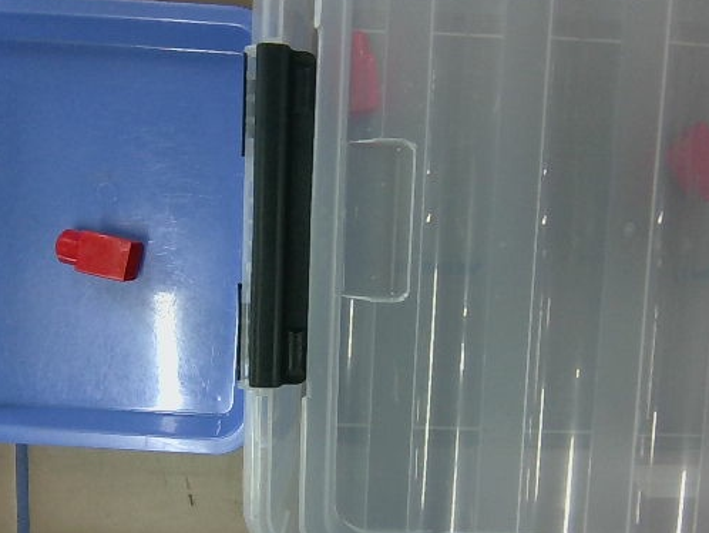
> teleop here, will the red block near (x=103, y=255) fit between the pads at 1 cm open?
no
> What depth does the camera see the red block near (x=103, y=255) at?
Roughly 49.1 cm from the viewpoint.
> So how long's the red block near (x=103, y=255)?
About 6.3 cm, I think.
